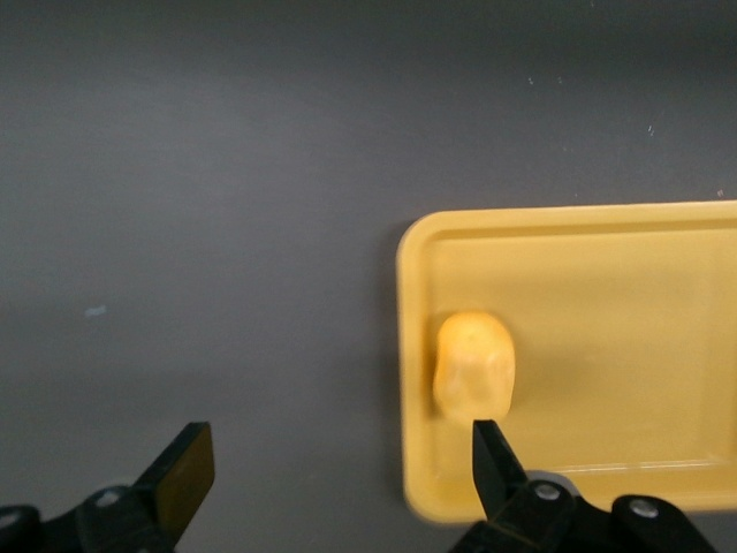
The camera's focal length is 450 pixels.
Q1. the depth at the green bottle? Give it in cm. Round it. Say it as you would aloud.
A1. can't see any green bottle

Q2. Where in the image can you see a potato?
A2. column 473, row 363

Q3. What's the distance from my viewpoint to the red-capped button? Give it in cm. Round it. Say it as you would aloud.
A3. no red-capped button visible

Q4. Find the distance between the point at column 78, row 148 and the camera. Give it in cm. Round it. Say it as you would aloud.
A4. thirty-five centimetres

Q5. Range to the point at column 118, row 361? Give it in cm. Round it. Say it as you would aloud.
A5. thirty-eight centimetres

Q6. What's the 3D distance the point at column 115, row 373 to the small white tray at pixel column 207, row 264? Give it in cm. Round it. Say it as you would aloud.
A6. not found

Q7. Give the pixel coordinates of the tray.
A7. column 622, row 334

